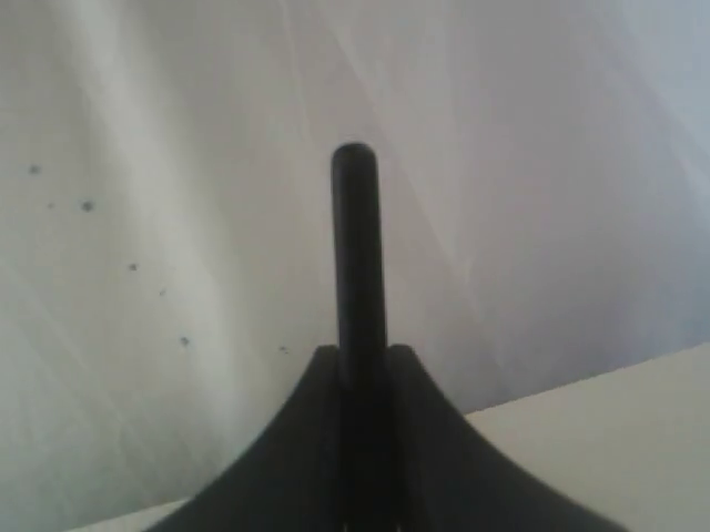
Input: From where this photo was taken, how far away is the spot at pixel (454,450)? (in mm)
Output: 76
Input: Say whether the spot at pixel (51,102) sits closer to the lens than the spot at pixel (348,433) does.
Output: No.
Input: Judging by depth only, is the spot at pixel (611,146) nearer to the viewer than the spot at pixel (98,270)?
Output: Yes.
Input: How far is the spot at pixel (696,150) from where the picture was taken? (in mm)
Output: 529
